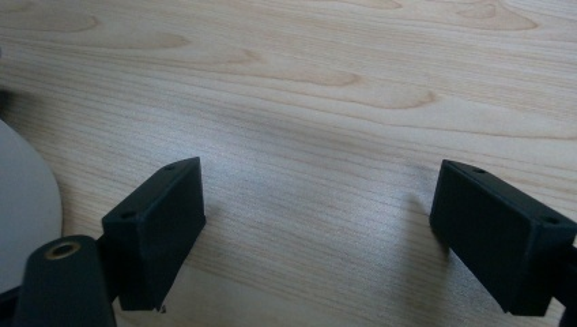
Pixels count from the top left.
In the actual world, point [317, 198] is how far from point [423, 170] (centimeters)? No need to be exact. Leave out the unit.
4
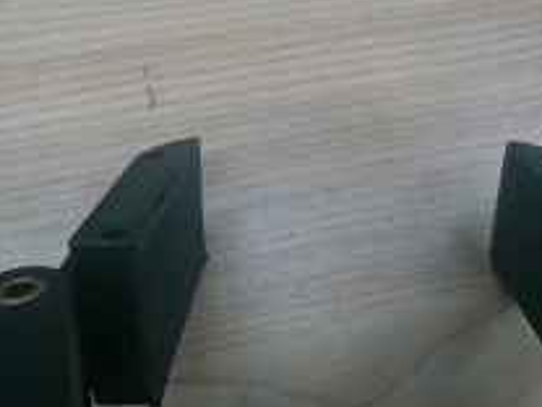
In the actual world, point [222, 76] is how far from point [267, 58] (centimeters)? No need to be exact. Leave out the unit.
1
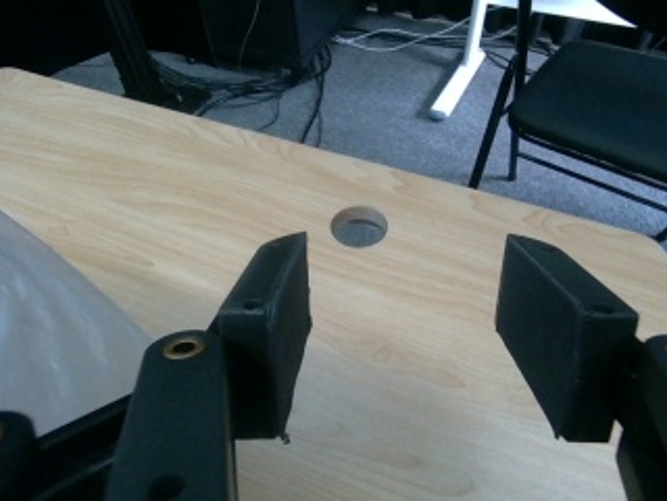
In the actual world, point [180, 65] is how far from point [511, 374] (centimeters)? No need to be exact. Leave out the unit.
175
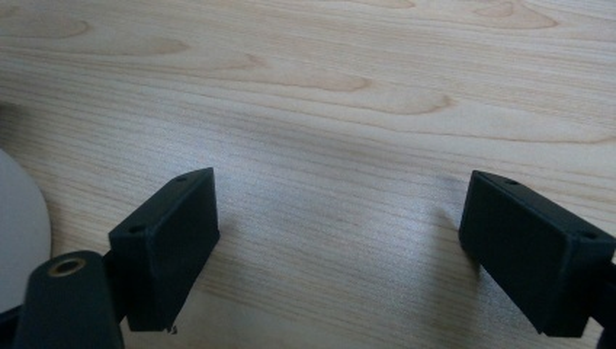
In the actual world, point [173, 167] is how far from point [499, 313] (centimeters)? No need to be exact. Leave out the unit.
12
